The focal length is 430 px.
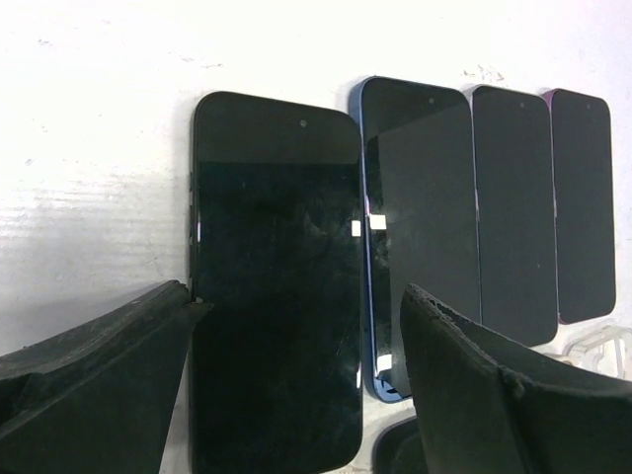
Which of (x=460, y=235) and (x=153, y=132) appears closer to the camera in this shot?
(x=153, y=132)

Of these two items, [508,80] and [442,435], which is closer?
[442,435]

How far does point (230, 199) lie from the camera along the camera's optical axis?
15.5 cm

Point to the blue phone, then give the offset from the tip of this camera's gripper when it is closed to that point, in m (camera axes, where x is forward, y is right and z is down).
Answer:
(418, 227), offset (0.052, 0.056, -0.023)

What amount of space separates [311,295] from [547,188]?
0.17m

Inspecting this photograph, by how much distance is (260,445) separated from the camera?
159 mm

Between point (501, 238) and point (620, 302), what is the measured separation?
15.5cm

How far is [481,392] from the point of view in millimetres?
77

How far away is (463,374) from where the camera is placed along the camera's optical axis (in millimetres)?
86

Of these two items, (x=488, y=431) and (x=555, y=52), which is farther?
(x=555, y=52)

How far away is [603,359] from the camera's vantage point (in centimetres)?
29.8

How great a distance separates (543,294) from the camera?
0.825ft

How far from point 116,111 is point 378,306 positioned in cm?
12.8

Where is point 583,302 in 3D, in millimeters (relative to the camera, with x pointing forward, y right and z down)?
(275, 171, 42)

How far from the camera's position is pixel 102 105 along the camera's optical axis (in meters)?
0.14

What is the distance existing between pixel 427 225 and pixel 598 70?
0.22 m

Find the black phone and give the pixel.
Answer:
(276, 247)

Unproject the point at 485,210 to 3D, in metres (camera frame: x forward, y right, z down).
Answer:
(0.226, 0.089, -0.014)

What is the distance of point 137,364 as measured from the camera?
0.10 m
